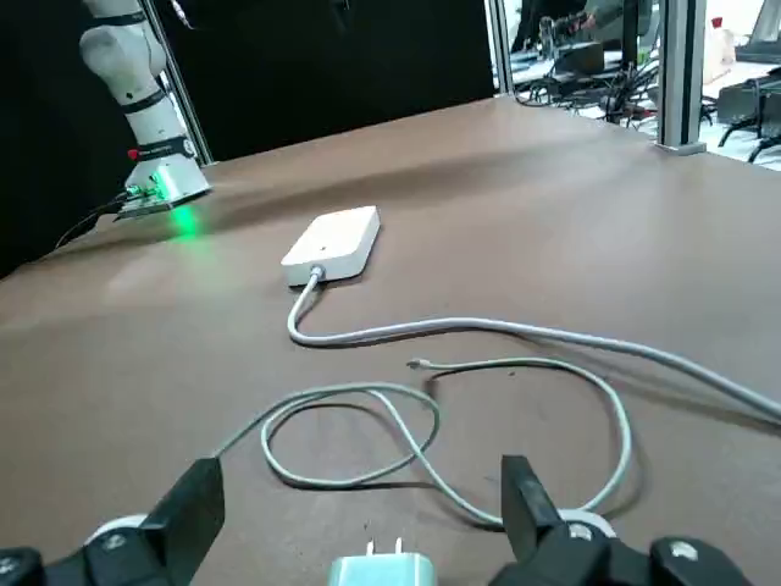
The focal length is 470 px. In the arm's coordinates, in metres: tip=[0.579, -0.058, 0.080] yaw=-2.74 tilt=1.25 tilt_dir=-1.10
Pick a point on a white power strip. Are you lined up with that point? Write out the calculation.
White power strip: at (337, 241)
Where the gripper would land if lowered vertically: (400, 566)
Gap right in the image ~ -0.064 m
Gap up in the image ~ 0.399 m
Image right, in the arm's axes = (cos(yaw), sin(yaw)) = (cos(-2.74), sin(-2.74)) = (-0.920, -0.391)
Image up, in the arm's axes = (-sin(yaw), cos(yaw)) = (0.391, -0.920)
Move = gap right * image right + gap up * image up = -0.064 * (-0.920, -0.391) + 0.399 * (0.391, -0.920) = (0.215, -0.342) m
Target = tip + move = (0.579, -0.058) + (0.215, -0.342) = (0.794, -0.400) m
Distance to move = sqrt(0.215**2 + (-0.342)**2) = 0.404 m
Lined up (within 0.02 m)? 0.404 >= 0.02, so no
